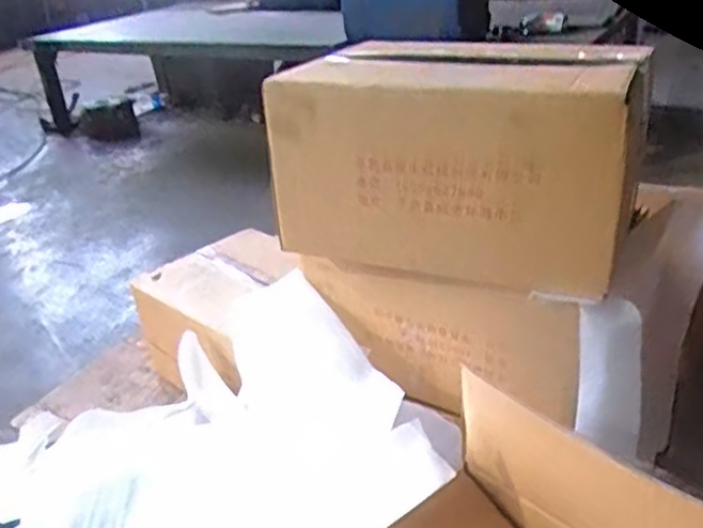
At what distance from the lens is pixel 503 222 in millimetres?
684

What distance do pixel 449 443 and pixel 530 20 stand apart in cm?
198.8

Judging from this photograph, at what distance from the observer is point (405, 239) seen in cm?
74.8

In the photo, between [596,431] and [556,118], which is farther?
[596,431]

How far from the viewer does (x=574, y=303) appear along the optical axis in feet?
2.255

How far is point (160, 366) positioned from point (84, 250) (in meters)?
0.890

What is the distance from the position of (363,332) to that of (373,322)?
2.4 cm

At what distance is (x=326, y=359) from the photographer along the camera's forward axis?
84.3 centimetres

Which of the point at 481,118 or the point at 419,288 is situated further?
the point at 419,288

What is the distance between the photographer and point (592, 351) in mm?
676

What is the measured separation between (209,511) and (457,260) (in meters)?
0.423

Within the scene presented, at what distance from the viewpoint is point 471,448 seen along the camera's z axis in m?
0.695

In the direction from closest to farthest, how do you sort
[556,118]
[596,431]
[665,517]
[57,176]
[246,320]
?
[665,517]
[556,118]
[596,431]
[246,320]
[57,176]

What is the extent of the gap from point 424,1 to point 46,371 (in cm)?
155.5

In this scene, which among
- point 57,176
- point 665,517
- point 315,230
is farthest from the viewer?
point 57,176

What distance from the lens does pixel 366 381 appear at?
812 mm

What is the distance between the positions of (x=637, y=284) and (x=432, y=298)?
23.5cm

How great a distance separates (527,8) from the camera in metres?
2.390

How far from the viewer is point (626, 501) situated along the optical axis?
56.0 centimetres

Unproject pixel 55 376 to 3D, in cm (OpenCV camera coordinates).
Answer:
(-69.4, 26.4, 158.3)

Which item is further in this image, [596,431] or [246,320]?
[246,320]

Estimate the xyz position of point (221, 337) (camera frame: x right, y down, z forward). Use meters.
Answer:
(-0.202, 0.114, 1.053)

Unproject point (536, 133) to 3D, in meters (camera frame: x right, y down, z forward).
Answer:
(0.171, -0.121, 0.625)
